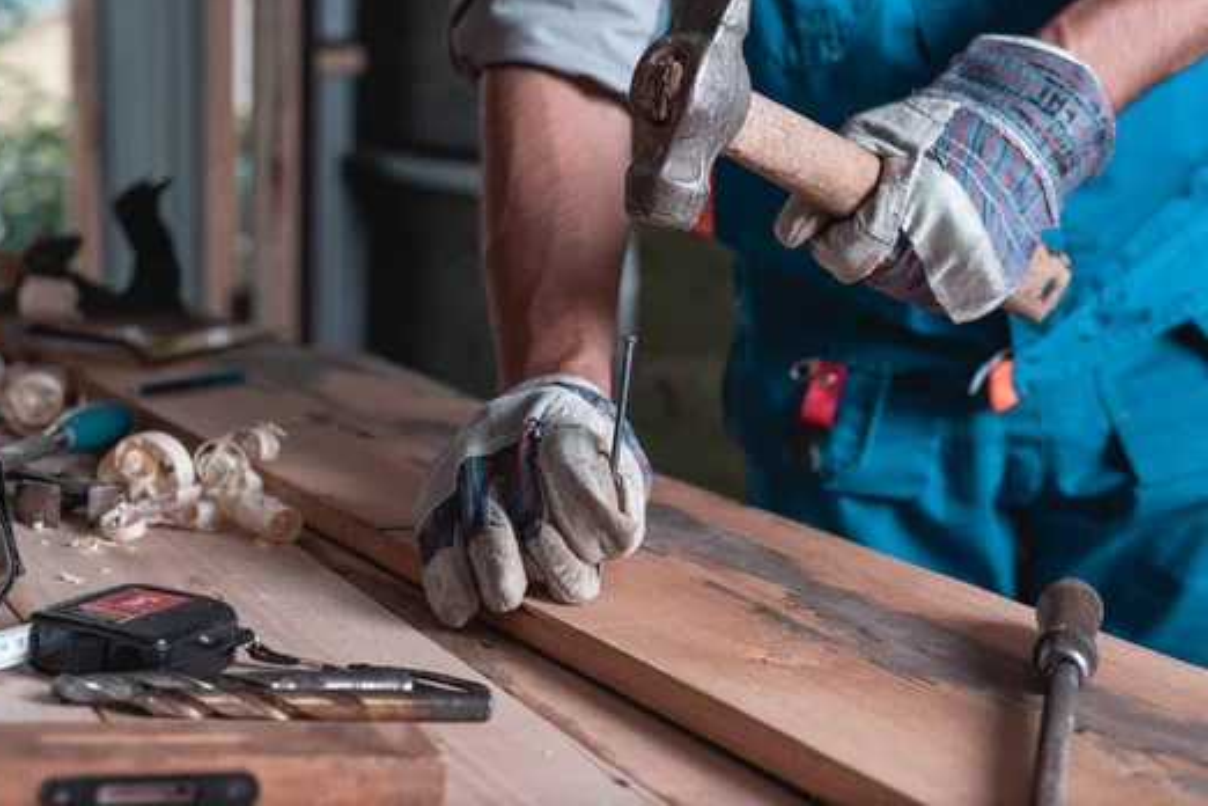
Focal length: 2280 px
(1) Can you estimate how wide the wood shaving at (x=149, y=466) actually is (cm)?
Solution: 3.7
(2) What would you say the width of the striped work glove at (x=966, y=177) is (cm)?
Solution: 10.0
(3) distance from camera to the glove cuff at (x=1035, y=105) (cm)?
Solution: 113.5
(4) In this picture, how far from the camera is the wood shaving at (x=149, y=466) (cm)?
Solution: 128.4
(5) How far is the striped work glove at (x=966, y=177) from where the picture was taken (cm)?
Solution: 111.3
